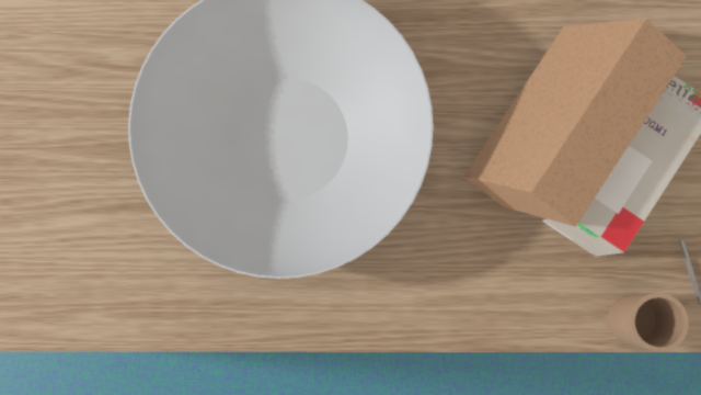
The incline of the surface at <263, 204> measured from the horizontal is 27°.
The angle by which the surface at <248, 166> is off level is 0°.
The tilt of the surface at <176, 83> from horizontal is 41°.
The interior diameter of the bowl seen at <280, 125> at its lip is 20.8 cm.
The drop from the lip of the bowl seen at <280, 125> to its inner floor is 5.5 cm.
